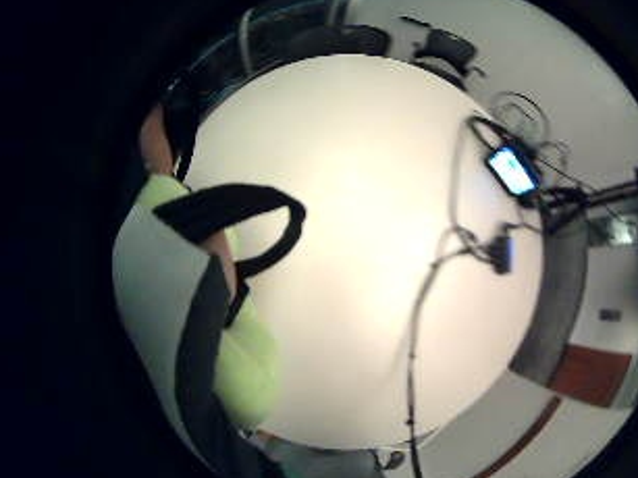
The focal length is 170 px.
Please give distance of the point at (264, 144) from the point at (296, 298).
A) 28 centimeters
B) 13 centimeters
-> A)
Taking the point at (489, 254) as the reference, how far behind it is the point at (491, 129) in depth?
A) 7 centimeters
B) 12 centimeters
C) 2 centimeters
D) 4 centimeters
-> D)
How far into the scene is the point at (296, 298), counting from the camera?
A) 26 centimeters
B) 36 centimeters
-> A)
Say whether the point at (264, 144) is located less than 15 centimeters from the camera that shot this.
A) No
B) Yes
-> A)
